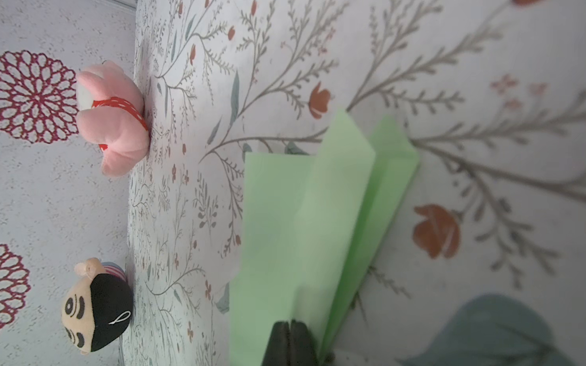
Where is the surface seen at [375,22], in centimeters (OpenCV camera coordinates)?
(2.4, -4.3, 7.7)

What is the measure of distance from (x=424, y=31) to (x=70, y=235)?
0.744 metres

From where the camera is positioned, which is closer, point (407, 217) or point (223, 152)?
point (407, 217)

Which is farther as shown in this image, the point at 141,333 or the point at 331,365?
the point at 141,333

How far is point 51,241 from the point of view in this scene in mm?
560

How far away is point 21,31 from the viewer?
1.696 ft

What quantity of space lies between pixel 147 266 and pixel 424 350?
0.386 meters

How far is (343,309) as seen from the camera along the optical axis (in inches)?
3.19

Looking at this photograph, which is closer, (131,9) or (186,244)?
(186,244)

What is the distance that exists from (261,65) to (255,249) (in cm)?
8.3

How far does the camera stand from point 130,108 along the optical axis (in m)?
0.359

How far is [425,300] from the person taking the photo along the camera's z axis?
6.3 cm

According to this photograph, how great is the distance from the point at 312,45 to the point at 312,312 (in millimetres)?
89

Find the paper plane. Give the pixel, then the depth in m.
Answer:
(282, 221), 0.107 m

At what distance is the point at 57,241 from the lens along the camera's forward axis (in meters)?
0.566

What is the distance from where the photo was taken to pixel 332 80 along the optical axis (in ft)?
0.295

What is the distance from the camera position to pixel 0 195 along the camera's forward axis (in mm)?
512

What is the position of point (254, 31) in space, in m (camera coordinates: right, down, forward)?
(-0.019, -0.072, 0.136)
